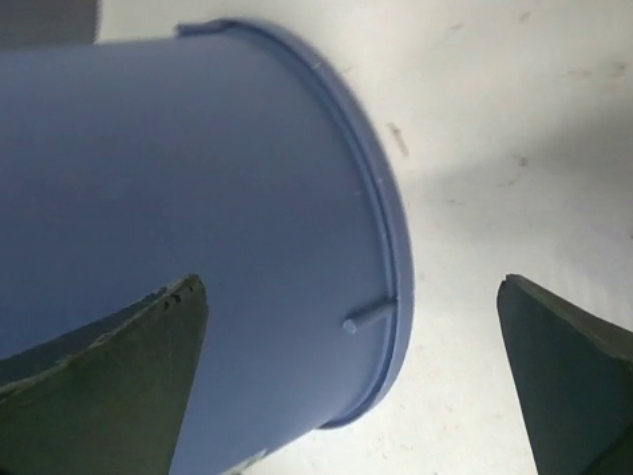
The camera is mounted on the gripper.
[INFO] depth of the point at (509, 200): 17.9 cm
[INFO] depth of the point at (629, 47): 13.7 cm
[INFO] depth of the point at (586, 258): 16.3 cm
[INFO] depth of the point at (487, 142): 18.0 cm
[INFO] depth of the point at (383, 363): 24.5 cm
[INFO] depth of the point at (261, 324): 19.1 cm
[INFO] distance camera to the point at (511, 134): 17.2 cm
[INFO] the point at (629, 47) / the point at (261, 324) distance: 14.7 cm
